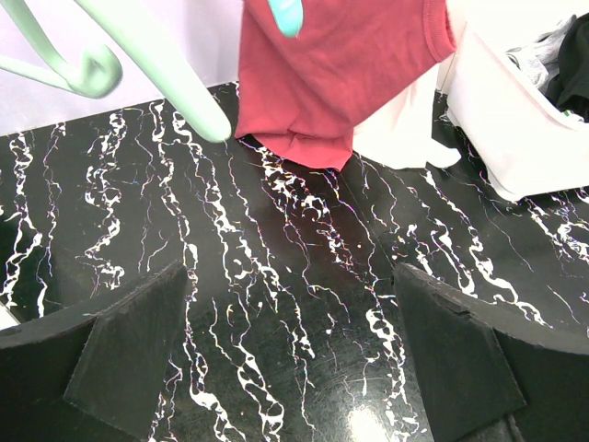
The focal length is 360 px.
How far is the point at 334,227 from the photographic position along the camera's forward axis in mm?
508

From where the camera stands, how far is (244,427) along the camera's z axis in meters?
0.376

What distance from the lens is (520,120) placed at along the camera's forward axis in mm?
444

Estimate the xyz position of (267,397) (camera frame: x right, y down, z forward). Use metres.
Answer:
(-0.031, 0.190, 0.392)

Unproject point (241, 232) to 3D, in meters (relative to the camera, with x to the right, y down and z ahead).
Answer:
(-0.076, 0.011, 0.505)

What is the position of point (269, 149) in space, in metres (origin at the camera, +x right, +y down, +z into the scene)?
(-0.044, -0.123, 0.589)

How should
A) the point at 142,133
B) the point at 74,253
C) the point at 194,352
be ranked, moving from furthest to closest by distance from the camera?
the point at 142,133
the point at 74,253
the point at 194,352

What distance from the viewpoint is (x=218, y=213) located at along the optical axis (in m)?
0.523

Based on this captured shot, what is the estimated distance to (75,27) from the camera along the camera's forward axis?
1.709 feet

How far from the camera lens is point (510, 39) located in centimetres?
55.8

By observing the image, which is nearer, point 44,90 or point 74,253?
point 74,253

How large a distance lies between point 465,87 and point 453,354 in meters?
0.555

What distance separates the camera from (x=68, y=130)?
61.9cm

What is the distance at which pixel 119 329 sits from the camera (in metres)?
0.096

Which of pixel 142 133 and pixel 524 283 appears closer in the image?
pixel 524 283

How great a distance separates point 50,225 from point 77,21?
0.978 ft

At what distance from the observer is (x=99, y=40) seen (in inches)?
21.51

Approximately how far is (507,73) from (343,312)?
0.360m

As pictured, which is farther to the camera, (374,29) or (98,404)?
(374,29)

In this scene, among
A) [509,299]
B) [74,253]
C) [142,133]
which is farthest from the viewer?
[142,133]

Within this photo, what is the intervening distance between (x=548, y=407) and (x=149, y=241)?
0.501 m

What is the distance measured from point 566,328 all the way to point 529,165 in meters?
0.207

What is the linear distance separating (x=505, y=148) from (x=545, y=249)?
14.8cm
